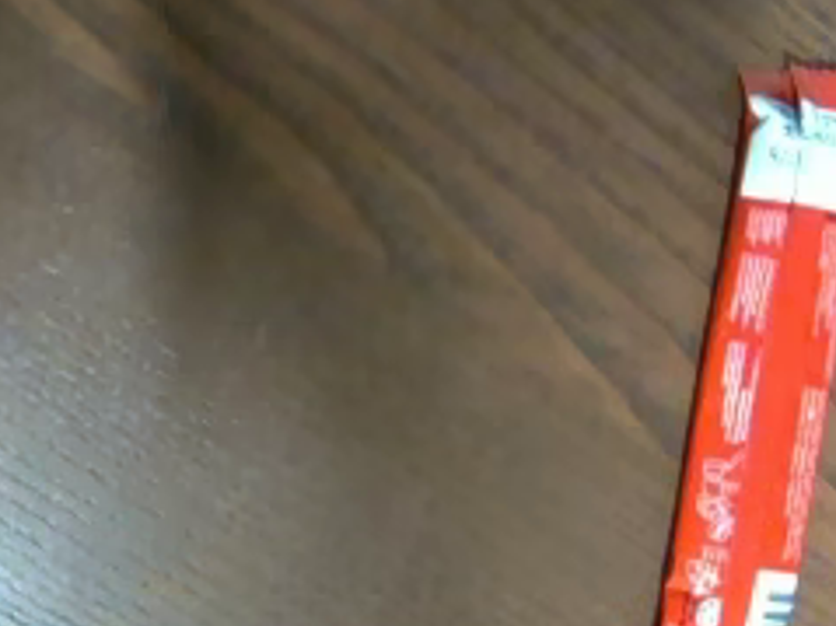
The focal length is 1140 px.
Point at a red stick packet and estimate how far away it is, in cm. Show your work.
Location: (809, 103)
Opposite edges: (700, 388), (828, 408)
Span in pixels = sqrt((828 - 700)^2 + (408 - 388)^2) = 130 px
True span: about 3.0 cm
Depth = focal length * true span / span in pixels = 1140 * 3.0 / 130 = 26.3 cm
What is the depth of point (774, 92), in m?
0.265
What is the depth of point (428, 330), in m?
0.257
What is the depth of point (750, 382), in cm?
25.9
